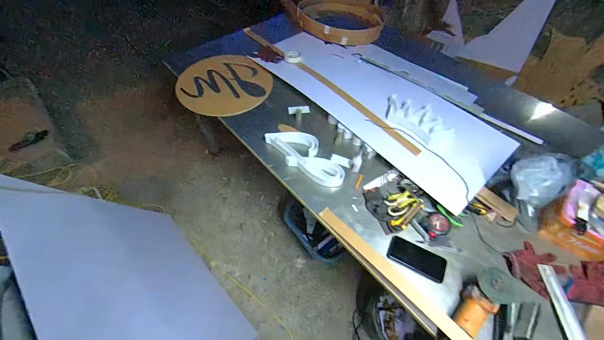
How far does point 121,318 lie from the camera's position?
0.754 meters

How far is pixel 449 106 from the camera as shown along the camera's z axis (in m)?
1.082

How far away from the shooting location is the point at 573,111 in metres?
1.536

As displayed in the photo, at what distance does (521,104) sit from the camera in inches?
58.47

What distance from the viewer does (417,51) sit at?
1982 millimetres

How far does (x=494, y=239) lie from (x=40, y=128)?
95.46 inches

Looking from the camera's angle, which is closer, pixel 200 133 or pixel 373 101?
pixel 373 101

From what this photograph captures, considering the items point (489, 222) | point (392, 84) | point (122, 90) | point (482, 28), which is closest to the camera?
point (489, 222)

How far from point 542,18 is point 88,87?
102.69 inches

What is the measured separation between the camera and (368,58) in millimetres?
1282

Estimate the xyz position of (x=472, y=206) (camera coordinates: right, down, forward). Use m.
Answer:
(0.586, 0.126, 0.879)

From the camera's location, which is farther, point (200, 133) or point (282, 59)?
point (200, 133)

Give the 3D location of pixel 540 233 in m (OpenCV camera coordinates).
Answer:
(0.778, 0.207, 0.833)

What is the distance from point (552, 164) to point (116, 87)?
1980mm

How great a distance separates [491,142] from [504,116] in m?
0.913

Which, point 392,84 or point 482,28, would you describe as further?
point 482,28

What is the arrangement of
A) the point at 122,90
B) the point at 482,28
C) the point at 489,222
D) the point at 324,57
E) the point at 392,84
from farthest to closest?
the point at 482,28, the point at 122,90, the point at 324,57, the point at 392,84, the point at 489,222

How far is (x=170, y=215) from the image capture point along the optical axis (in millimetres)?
1647

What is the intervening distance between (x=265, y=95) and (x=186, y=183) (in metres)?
0.907

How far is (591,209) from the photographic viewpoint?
0.758 metres

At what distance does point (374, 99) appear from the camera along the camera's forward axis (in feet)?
3.995

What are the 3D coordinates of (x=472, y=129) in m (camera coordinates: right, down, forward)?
(0.660, -0.157, 0.988)

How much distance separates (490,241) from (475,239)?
0.173 ft
